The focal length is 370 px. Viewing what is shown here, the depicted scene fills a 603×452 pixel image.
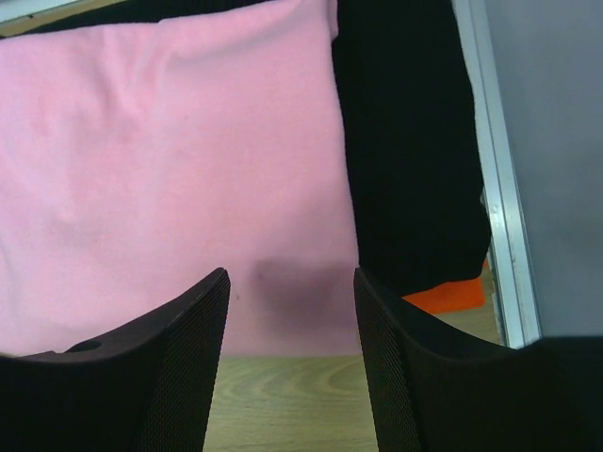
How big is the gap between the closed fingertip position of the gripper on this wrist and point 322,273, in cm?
2.2

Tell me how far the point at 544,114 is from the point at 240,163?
17.1 centimetres

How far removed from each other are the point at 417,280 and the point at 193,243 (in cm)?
11.5

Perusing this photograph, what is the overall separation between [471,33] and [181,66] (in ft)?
0.62

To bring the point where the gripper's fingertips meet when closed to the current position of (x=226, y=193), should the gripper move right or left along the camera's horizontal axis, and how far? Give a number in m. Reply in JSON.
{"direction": "left", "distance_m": 0.032}

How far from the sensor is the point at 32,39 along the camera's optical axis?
0.23m

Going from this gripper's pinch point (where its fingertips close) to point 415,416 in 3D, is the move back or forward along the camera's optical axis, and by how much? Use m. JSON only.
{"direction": "back", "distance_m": 0.080}

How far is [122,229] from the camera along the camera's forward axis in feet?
0.66

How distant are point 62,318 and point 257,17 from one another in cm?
20.0

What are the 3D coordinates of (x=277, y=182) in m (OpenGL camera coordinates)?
(-0.012, 0.022, -0.174)

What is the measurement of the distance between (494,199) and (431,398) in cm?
22.2

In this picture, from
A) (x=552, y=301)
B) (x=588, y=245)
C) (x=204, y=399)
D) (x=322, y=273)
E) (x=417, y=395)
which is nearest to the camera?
(x=417, y=395)

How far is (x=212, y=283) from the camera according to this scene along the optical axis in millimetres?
126

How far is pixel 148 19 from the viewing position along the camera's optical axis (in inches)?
9.13

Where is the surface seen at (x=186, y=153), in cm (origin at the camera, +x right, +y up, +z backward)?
(-6.2, 3.9, -19.6)

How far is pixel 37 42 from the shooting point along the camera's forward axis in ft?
0.73

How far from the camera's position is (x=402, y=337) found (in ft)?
0.26

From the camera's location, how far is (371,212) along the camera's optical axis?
0.622ft

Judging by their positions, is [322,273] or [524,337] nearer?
[322,273]

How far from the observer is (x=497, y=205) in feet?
0.81

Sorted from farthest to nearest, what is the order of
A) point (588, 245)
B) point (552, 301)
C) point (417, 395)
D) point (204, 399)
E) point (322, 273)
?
point (552, 301) → point (588, 245) → point (322, 273) → point (204, 399) → point (417, 395)

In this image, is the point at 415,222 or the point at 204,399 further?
the point at 415,222

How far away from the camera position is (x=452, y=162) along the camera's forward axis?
17.5 centimetres

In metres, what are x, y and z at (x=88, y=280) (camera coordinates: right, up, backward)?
(-0.117, -0.028, -0.201)

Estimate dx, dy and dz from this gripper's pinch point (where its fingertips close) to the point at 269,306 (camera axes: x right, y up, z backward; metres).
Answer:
(-0.010, -0.017, -0.022)

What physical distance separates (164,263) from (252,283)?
4.9 cm
